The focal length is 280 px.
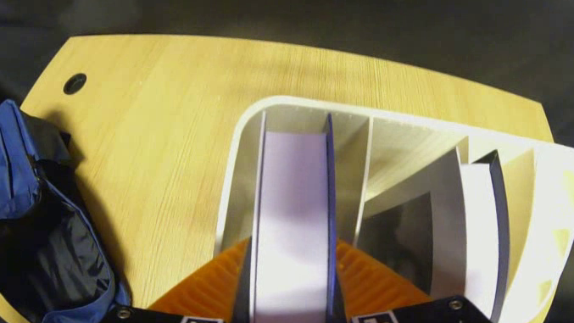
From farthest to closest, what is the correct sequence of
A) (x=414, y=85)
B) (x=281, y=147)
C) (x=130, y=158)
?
1. (x=414, y=85)
2. (x=130, y=158)
3. (x=281, y=147)

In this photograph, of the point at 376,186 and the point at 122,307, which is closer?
the point at 122,307

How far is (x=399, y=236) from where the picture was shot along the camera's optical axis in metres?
0.16

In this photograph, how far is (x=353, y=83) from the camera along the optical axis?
41.5 cm

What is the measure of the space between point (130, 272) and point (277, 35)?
0.47 meters

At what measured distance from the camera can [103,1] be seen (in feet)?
0.99

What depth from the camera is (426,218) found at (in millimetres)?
131

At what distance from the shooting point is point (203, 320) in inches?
2.78

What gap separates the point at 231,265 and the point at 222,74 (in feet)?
1.22

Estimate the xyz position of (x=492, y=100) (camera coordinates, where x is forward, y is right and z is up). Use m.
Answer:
(0.421, 0.418, 0.126)

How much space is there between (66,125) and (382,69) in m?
0.58

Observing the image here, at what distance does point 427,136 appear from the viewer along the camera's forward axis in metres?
0.18

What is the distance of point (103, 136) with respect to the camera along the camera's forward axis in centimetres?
36.4

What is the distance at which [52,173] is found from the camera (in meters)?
0.26

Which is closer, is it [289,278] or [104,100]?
[289,278]

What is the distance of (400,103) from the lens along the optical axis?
1.333 ft

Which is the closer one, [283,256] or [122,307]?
[122,307]

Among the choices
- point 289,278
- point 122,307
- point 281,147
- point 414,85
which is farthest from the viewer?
point 414,85

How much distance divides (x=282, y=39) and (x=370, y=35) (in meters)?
0.15

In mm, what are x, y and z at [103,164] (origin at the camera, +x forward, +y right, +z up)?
(349, -282, -14)

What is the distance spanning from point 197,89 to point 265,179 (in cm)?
33.1

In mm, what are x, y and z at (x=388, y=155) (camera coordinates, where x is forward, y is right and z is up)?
(220, 87, 4)

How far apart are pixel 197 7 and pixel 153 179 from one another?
0.30m
